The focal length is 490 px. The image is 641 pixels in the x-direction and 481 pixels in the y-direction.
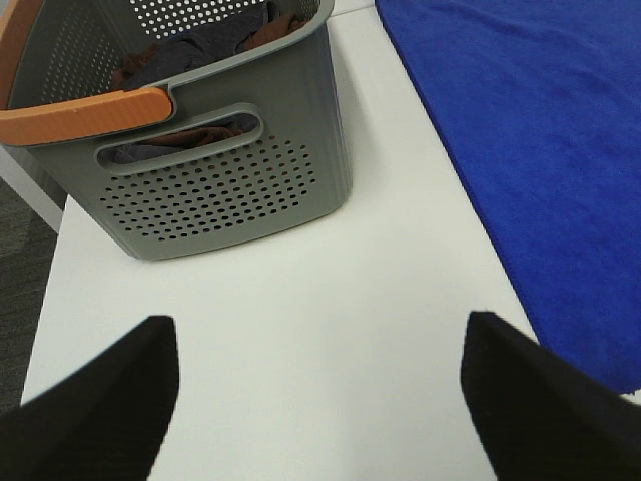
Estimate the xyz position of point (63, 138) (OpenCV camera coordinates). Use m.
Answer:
(-0.168, -0.053, 0.329)

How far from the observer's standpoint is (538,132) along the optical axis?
0.483m

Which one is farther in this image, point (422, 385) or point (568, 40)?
point (568, 40)

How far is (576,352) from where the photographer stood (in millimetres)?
346

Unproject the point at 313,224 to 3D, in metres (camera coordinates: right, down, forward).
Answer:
(-0.004, 0.006, 0.465)

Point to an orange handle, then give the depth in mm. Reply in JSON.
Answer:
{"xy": [91, 111], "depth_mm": 314}

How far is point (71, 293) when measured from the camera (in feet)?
1.555

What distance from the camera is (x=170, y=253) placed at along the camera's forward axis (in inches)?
18.06

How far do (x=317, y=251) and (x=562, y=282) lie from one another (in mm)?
199

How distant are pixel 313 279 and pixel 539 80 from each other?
0.326 m

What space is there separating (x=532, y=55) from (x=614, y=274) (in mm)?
287

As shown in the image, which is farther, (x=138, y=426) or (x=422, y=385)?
(x=422, y=385)

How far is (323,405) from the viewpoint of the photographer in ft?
1.179

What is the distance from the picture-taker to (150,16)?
636 millimetres

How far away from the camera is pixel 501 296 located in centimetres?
38.5

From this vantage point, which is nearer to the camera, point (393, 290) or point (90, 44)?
point (393, 290)

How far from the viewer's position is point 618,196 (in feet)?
1.383

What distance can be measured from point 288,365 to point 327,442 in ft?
0.211
